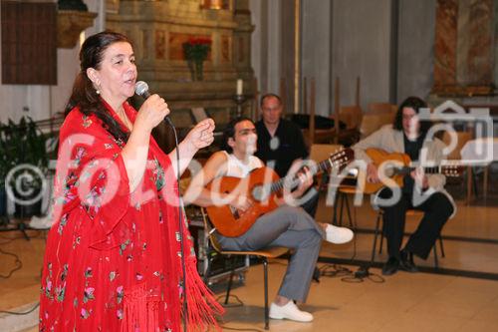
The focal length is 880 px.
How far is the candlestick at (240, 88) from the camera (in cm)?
899.6
